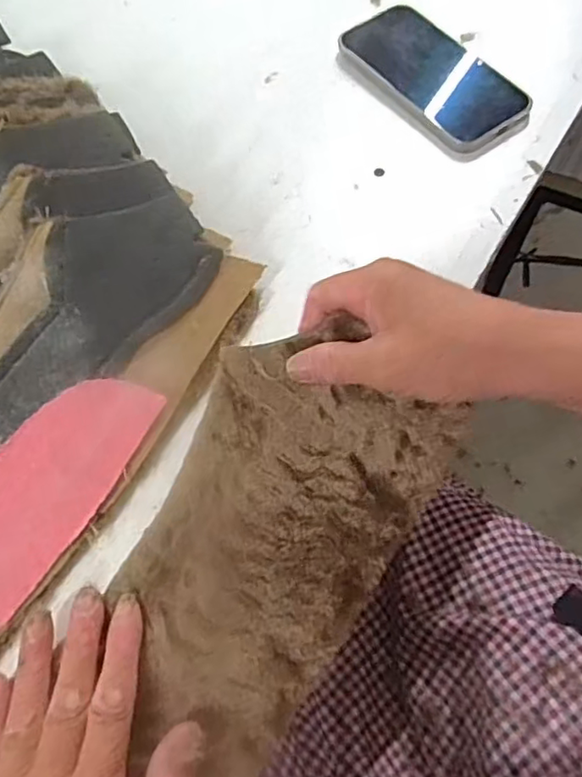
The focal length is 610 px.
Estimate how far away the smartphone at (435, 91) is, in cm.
48.1
